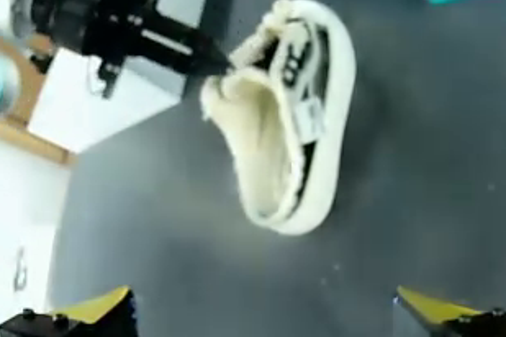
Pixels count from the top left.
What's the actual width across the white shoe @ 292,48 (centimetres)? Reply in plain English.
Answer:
From the image, the width of the white shoe @ 292,48 is estimated at 13.6 centimeters.
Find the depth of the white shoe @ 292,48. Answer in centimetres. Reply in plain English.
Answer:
The z-distance from the camera to the white shoe @ 292,48 is 29.8 centimeters.
